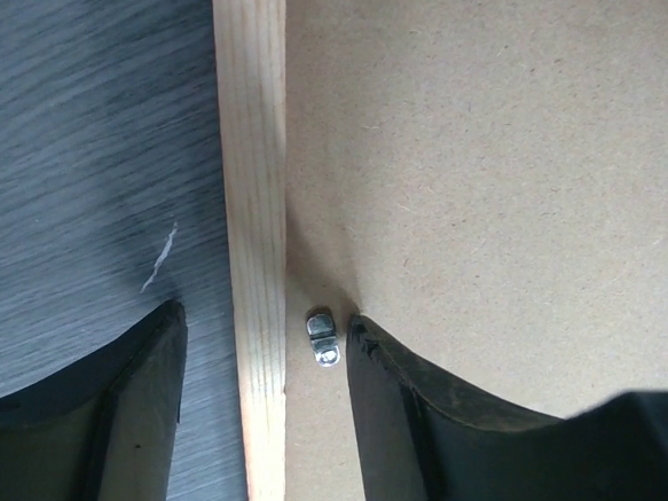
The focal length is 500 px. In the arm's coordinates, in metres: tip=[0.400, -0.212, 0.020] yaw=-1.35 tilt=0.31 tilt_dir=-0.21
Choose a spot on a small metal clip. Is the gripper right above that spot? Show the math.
Small metal clip: pixel (321, 328)
Spot straight below the gripper: (263, 310)
Offset right in the picture ≈ 0.019 m
Offset up in the picture ≈ -0.008 m
Picture right, in the arm's axes = (cos(yaw), sin(yaw)) = (cos(-1.35), sin(-1.35)) = (0.219, -0.976)
Picture up, in the arm's axes = (-sin(yaw), cos(yaw)) = (0.976, 0.219)
Move = offset right * picture right + offset up * picture up = 0.019 * (0.219, -0.976) + (-0.008) * (0.976, 0.219) = (-0.004, -0.020) m
Target = tip + move = (0.400, -0.212) + (-0.004, -0.020) = (0.396, -0.232) m
Length of the move = sqrt((-0.004)^2 + (-0.020)^2) = 0.02040 m
Lined up (within 0.02 m)? 0.02040 >= 0.02, so no
